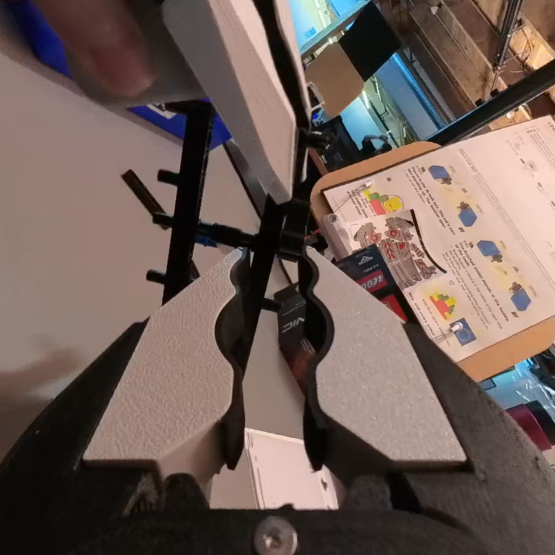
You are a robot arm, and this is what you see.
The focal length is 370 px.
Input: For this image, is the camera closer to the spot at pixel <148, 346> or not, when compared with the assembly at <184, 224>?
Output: Yes
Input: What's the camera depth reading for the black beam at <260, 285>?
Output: 14.5 cm
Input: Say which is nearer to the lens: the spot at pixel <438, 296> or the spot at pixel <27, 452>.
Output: The spot at pixel <27, 452>
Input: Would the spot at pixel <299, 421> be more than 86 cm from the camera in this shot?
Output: No
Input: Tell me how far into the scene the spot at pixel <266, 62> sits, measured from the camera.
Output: 9.9 cm
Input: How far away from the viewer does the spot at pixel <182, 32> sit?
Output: 8.7 cm
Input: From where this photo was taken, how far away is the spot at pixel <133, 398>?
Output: 7.3 cm
